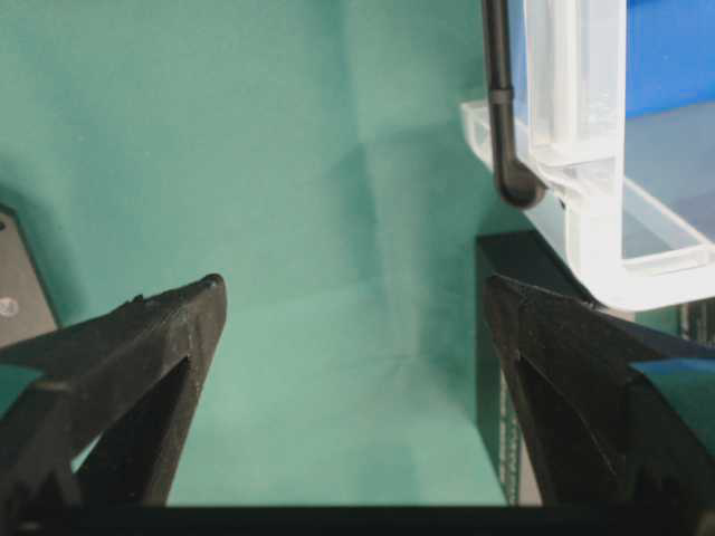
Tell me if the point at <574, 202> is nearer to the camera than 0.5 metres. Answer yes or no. yes
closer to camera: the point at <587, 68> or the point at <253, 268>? the point at <587, 68>
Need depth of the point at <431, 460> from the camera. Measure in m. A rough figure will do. 0.48 metres
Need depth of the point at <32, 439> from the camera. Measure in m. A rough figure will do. 0.09 metres
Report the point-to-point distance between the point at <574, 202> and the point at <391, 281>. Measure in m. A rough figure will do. 0.19 metres
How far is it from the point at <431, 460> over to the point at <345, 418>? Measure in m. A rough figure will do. 0.07 metres
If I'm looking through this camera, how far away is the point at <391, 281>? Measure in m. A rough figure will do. 0.41 metres
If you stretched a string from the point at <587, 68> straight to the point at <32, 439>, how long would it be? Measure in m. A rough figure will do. 0.18 metres
